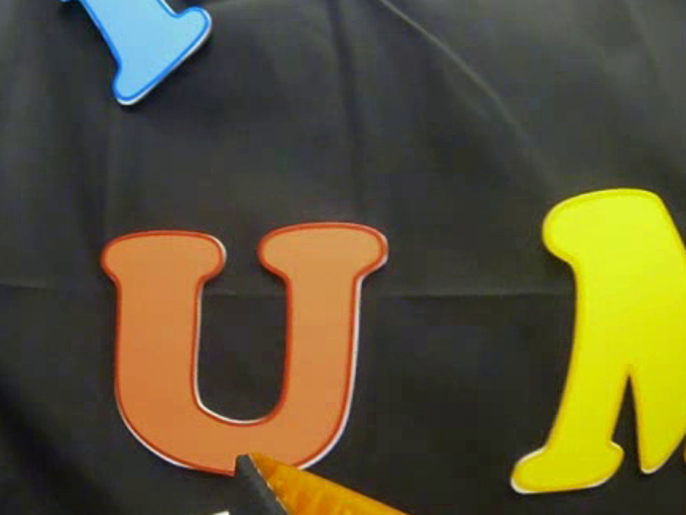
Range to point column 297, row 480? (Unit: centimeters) about 12.8 centimeters
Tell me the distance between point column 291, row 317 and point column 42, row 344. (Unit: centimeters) about 30.1 centimeters
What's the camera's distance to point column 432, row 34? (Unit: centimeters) about 45.2 centimeters
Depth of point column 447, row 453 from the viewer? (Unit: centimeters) about 40.9 centimeters
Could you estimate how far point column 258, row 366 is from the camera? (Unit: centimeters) about 45.7 centimeters
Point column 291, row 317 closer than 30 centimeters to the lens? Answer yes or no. no
